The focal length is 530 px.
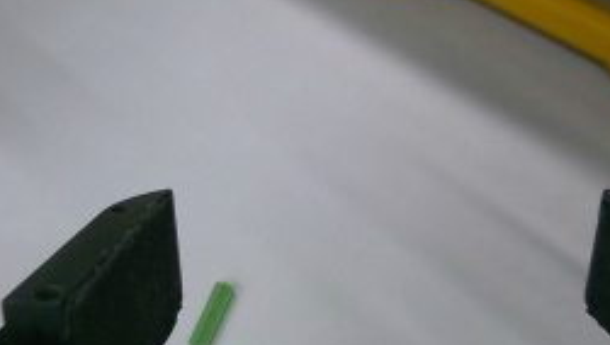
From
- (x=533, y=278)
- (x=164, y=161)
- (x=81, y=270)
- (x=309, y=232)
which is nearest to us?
(x=81, y=270)

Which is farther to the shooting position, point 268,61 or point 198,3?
point 198,3

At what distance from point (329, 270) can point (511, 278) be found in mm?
65

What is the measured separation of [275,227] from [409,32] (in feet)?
0.384

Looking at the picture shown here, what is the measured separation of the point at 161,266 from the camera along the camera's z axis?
92mm

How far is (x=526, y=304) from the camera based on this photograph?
17.8cm

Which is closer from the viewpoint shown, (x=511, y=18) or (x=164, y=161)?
(x=164, y=161)

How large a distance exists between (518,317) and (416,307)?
0.035m

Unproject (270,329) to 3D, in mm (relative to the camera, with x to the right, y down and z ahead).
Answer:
(-12, 55, 184)

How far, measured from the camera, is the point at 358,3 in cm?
26.6

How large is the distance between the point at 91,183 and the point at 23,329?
0.170 meters

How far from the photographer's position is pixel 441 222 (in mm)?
198

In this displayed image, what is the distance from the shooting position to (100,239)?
81 millimetres

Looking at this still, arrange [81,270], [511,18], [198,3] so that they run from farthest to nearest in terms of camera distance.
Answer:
[198,3], [511,18], [81,270]

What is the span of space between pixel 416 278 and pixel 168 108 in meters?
0.133

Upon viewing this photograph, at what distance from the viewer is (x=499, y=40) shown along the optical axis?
0.800 ft

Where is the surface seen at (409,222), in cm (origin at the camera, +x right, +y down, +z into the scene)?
(4.0, 1.9, 20.0)

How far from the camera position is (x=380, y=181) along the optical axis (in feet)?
0.691

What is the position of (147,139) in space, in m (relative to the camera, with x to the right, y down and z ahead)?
(-0.068, -0.014, 0.235)

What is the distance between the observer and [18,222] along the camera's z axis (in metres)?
0.219

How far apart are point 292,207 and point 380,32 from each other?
0.101 metres

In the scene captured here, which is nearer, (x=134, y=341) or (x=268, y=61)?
(x=134, y=341)

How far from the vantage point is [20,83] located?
0.260 m
